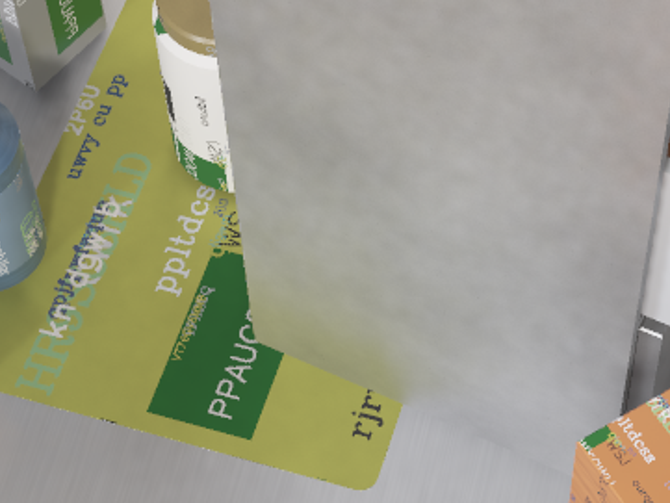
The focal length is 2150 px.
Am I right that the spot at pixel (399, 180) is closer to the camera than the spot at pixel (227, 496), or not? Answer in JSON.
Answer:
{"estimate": true}
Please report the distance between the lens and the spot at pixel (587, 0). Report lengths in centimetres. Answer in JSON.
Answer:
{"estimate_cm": 83.3}
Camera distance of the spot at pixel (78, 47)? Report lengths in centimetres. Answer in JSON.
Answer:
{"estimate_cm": 133.0}
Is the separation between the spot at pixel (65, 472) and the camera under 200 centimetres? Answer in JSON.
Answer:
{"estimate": true}
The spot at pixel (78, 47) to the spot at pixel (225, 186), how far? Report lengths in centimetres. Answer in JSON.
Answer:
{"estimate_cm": 14.4}
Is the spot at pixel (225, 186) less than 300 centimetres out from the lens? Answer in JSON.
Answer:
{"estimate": true}
